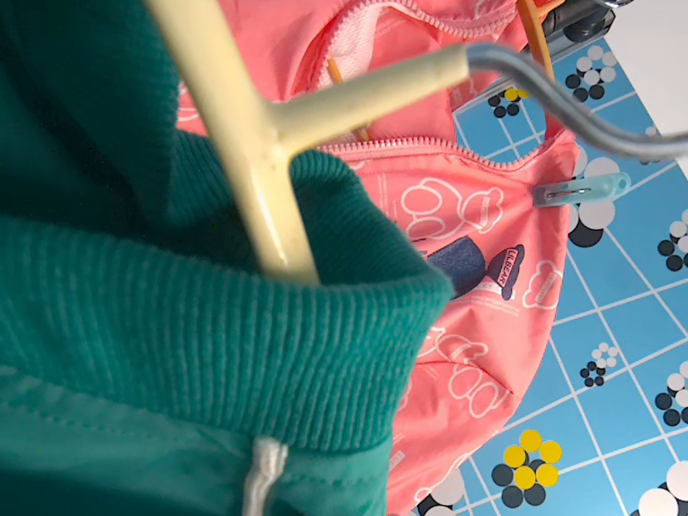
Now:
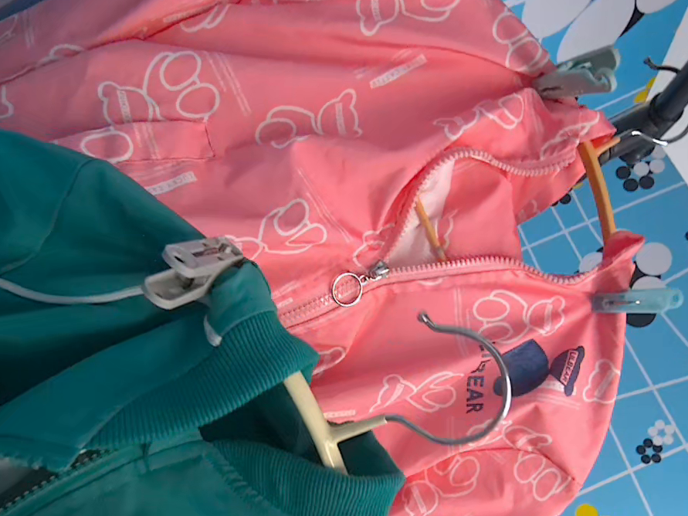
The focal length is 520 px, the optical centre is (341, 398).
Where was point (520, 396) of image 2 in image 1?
[453, 299]
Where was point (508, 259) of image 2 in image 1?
[440, 141]
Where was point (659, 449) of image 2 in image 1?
[602, 372]
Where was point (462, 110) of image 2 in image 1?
out of view
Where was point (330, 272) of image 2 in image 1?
hidden
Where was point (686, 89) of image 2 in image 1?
out of view
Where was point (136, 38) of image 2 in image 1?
out of view
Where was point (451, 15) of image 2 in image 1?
out of view
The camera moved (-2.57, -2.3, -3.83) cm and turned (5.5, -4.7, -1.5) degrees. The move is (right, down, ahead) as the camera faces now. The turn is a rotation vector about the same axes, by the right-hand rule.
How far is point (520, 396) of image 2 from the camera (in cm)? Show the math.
Match in image 1: (453, 299)
Lens distortion: small, but non-square pixels can throw off triangulation
Depth by eye ~ 35.5 cm
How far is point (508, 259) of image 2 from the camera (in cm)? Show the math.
Match in image 1: (440, 141)
Lens distortion: small, but non-square pixels can throw off triangulation
Depth by eye ~ 35.0 cm
